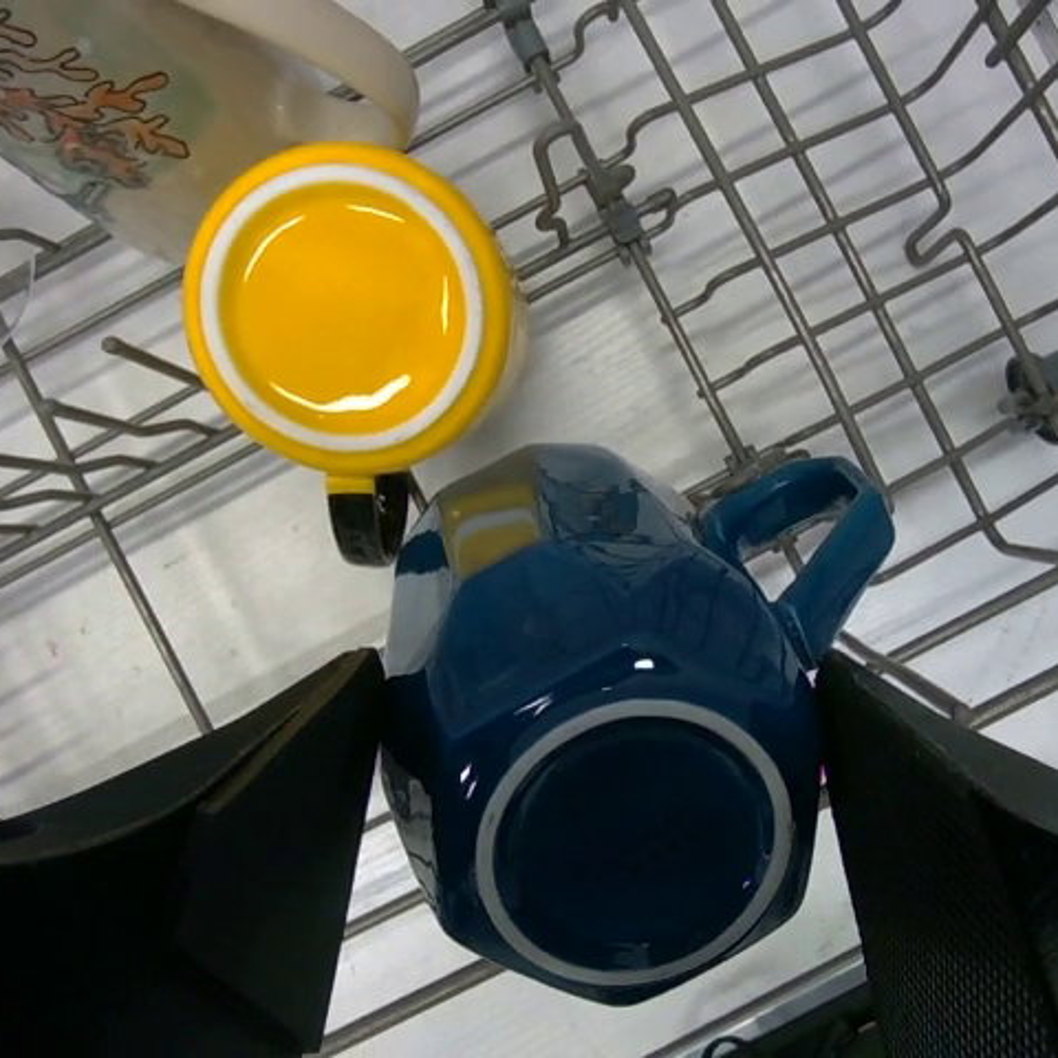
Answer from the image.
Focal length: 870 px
- To put a marker next to the yellow mug seen at column 351, row 307 on the side farthest from the upturned dark blue mug seen at column 585, row 596, should it go on the left or right of the yellow mug seen at column 351, row 307 in the photo? Format: JSON
- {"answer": "left"}
- Someone meant to say 'the left one' of the upturned dark blue mug seen at column 585, row 596 and the yellow mug seen at column 351, row 307, as the camera sees them, but said 'the right one' by mistake. Which did they intend, the yellow mug seen at column 351, row 307 or the upturned dark blue mug seen at column 585, row 596? Format: JSON
- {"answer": "the yellow mug"}
- Is it true that the yellow mug seen at column 351, row 307 is closer to the camera than the upturned dark blue mug seen at column 585, row 596? Format: JSON
- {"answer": "no"}
